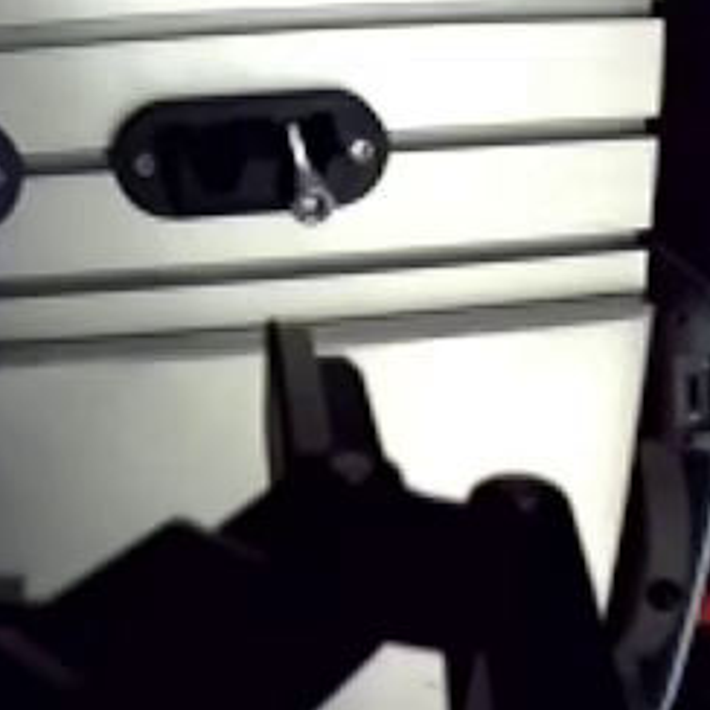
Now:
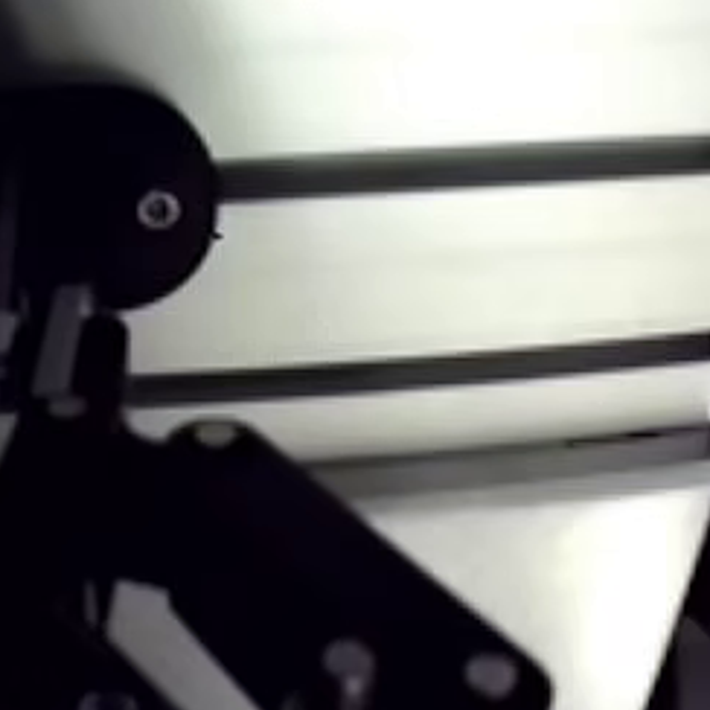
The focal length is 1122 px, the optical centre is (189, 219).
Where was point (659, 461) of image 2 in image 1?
[613, 307]
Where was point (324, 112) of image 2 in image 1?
[434, 105]
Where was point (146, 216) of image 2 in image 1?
[356, 153]
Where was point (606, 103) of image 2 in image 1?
[569, 100]
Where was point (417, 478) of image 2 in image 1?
[481, 319]
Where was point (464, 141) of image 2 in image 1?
[500, 120]
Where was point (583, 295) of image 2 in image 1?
[563, 207]
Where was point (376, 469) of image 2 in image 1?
[458, 316]
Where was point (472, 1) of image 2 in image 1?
[503, 49]
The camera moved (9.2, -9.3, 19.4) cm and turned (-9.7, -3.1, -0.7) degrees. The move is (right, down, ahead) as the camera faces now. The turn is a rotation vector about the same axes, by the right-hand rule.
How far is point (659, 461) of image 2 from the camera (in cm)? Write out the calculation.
Same point in image 1: (613, 307)
Lens distortion: too large to triangulate
Estimated depth ≈ 24.3 cm
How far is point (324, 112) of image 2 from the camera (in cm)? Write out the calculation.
Same point in image 1: (434, 105)
Lens distortion: small
With the camera's turn undone = (434, 105) rotated by (9.7, 3.1, 0.7) degrees = (510, -92)
Shift in y = -92 − 112 = -204 px
Pixels from centre = -92 − 219 = -311 px
Depth = (focal length × move down − pixels from centre × move ahead) / shift = (1122 × (-9.3) − (-311) × 19.4) / (-204) = (-10434.6 − (-6033.4)) / (-204) = -4401.2 / (-204) = 21.6 cm
